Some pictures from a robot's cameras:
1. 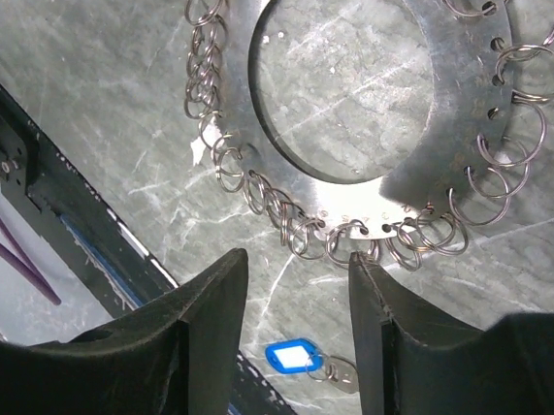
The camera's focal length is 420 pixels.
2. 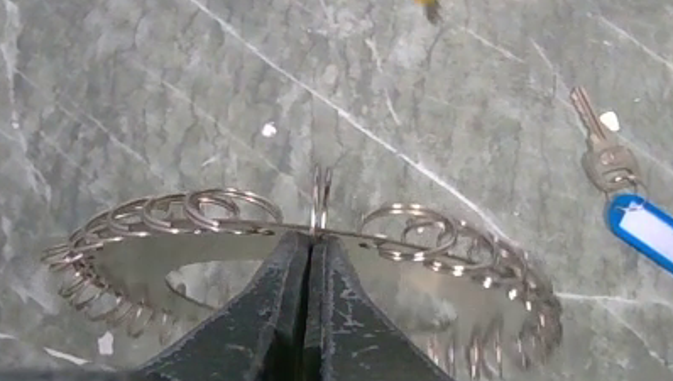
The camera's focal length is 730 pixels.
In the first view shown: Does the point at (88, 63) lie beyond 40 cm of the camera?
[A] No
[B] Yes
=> [A]
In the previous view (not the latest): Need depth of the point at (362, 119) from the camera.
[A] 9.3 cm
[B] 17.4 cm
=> [B]
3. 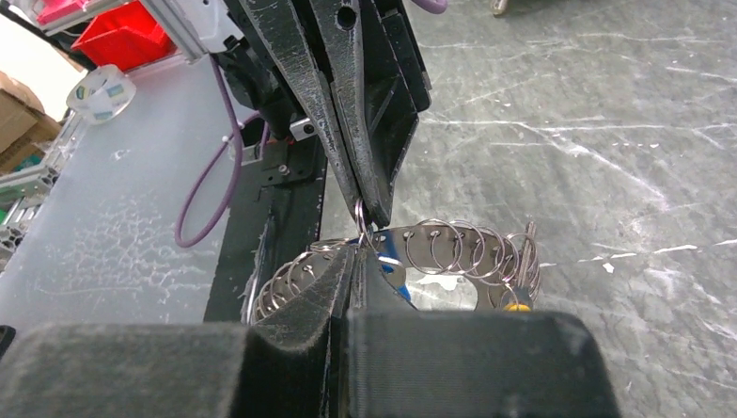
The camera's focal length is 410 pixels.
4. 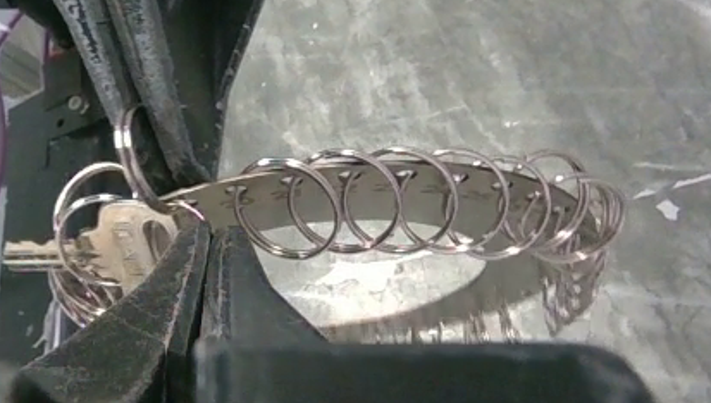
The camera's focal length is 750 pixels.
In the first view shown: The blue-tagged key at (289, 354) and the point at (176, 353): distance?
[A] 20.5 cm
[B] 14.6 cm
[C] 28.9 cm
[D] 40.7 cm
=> [A]
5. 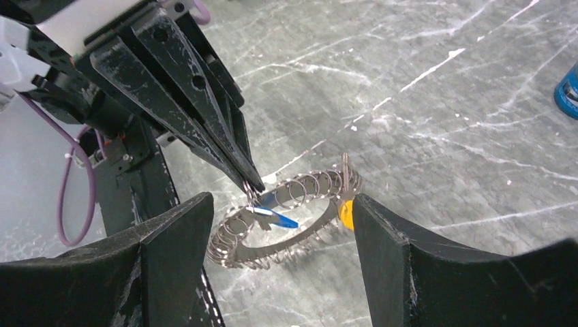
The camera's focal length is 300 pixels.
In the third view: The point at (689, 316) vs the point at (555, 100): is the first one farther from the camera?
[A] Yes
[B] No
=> [B]
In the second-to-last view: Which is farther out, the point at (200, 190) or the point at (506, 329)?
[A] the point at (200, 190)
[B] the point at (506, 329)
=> [B]
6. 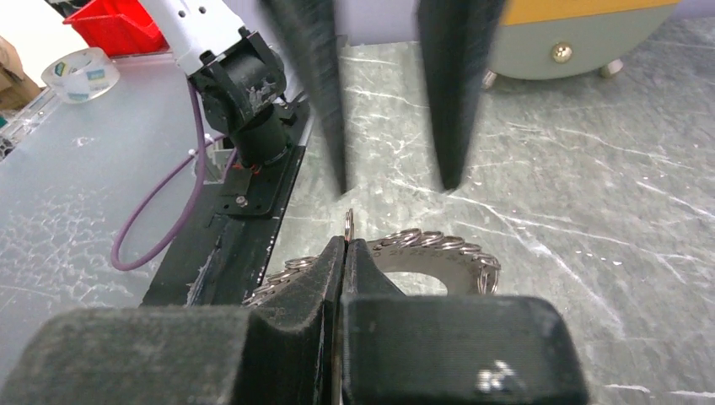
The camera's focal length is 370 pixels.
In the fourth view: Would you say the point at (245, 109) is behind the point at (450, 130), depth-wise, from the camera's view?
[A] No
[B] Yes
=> [B]
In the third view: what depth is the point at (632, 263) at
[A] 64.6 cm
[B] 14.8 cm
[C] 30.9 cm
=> [C]
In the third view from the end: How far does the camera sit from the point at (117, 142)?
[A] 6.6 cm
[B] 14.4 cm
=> [B]
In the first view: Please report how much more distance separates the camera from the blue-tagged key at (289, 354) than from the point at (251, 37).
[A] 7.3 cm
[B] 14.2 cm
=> [A]
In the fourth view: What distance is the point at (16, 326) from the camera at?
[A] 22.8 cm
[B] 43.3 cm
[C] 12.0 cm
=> [B]
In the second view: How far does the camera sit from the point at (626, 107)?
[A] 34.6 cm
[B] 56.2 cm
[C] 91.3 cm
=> [A]
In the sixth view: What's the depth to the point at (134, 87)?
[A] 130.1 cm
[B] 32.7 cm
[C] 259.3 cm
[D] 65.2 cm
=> [D]
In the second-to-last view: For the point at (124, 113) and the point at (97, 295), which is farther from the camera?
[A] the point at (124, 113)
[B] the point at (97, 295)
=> [A]
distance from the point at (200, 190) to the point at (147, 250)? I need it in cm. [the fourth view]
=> 1.9 cm
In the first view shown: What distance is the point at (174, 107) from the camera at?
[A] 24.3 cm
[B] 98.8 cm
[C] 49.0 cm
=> [A]
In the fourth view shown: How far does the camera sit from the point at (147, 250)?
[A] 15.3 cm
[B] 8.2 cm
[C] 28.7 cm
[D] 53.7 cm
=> [A]
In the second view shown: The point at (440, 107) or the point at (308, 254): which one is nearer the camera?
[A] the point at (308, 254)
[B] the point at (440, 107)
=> [A]
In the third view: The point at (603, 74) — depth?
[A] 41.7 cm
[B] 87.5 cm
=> [A]
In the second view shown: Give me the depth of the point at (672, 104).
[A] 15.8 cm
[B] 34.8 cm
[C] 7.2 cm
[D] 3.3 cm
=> [B]
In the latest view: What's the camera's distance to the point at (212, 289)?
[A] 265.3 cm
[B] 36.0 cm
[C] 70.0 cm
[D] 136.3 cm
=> [B]
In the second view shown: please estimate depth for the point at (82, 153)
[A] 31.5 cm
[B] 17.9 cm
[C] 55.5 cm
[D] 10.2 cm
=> [A]
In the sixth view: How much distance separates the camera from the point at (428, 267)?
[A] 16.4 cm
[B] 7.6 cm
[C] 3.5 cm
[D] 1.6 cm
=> [A]
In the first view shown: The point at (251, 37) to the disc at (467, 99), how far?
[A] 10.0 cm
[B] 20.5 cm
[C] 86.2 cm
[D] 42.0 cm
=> [A]
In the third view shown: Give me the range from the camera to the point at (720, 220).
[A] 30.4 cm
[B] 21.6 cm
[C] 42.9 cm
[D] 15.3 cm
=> [A]
